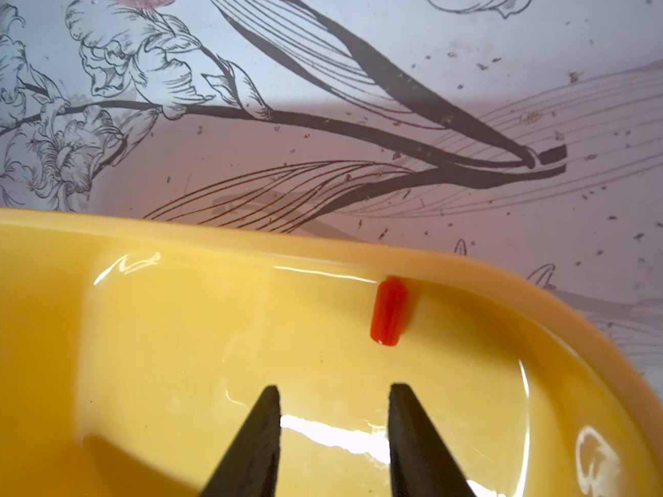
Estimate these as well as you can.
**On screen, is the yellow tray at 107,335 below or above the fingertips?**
above

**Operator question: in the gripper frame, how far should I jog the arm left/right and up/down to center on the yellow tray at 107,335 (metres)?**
0.126 left and 0.054 down

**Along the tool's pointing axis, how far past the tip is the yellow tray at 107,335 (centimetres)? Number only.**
7.6

